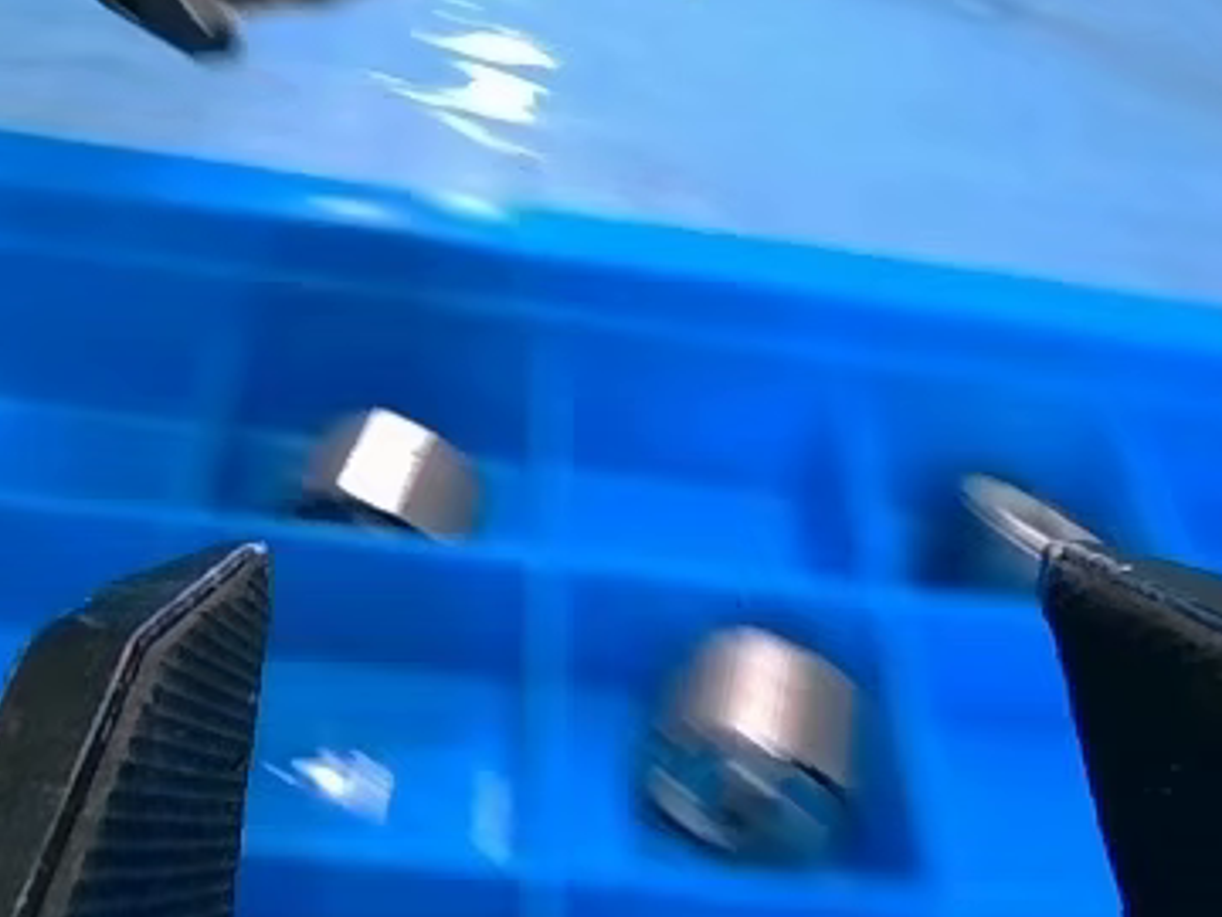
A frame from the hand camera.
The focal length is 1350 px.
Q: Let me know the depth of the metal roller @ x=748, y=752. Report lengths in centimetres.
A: 17.9 cm
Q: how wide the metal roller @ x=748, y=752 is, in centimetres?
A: 2.7 cm
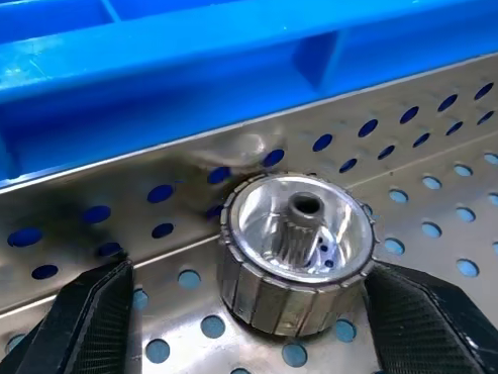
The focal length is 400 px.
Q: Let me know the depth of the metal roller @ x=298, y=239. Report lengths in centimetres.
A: 8.8 cm
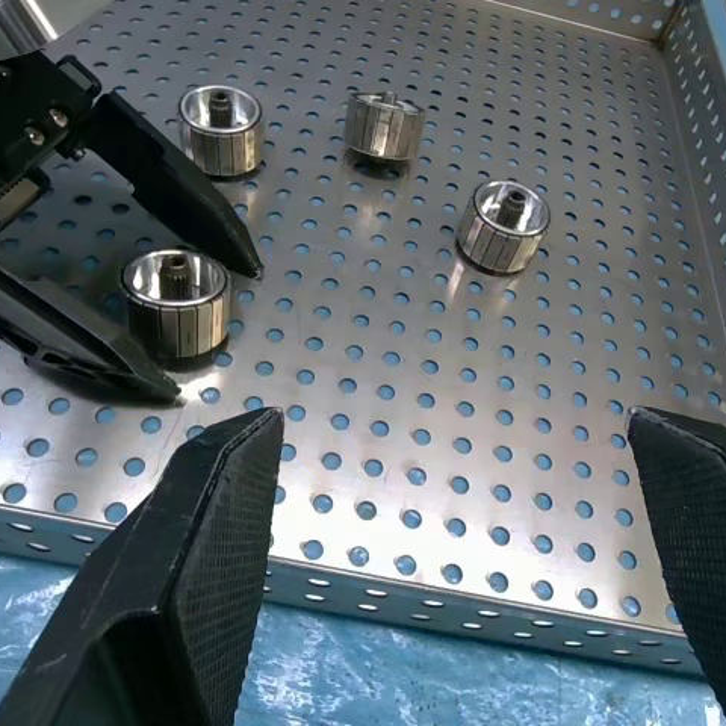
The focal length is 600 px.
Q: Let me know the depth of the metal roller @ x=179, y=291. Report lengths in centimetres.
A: 21.4 cm
